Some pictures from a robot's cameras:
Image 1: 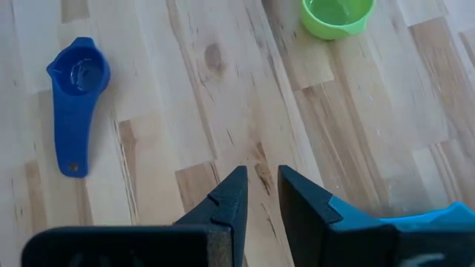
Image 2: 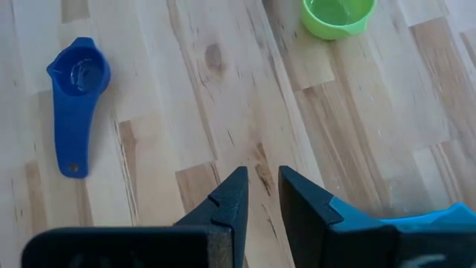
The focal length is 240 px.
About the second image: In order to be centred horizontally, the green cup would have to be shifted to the left.
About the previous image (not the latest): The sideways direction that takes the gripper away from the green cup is left.
